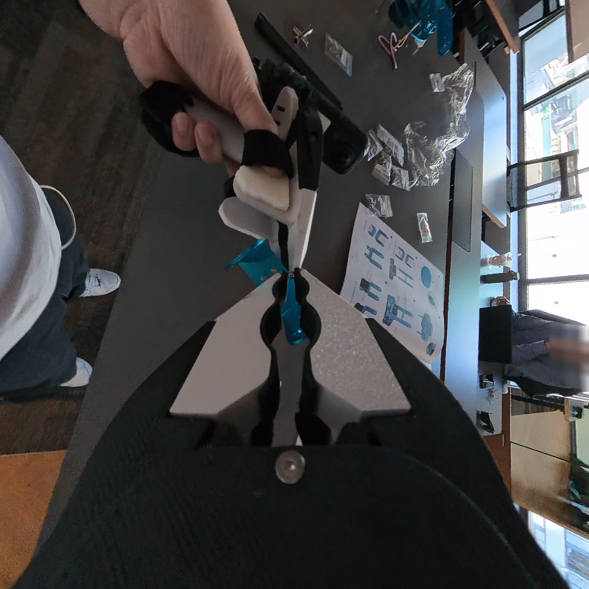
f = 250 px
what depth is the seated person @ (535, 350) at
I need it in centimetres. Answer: The seated person @ (535, 350) sits about 153.7 centimetres away.
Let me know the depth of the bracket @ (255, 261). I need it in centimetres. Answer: Around 17.8 centimetres.
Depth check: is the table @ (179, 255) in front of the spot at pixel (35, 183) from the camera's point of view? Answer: yes
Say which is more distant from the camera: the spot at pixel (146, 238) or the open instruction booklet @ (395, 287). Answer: Farther: the open instruction booklet @ (395, 287)
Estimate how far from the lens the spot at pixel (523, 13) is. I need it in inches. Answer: I'd say 85.5 inches.
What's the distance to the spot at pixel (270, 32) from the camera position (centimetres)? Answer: It's 33.1 centimetres away.
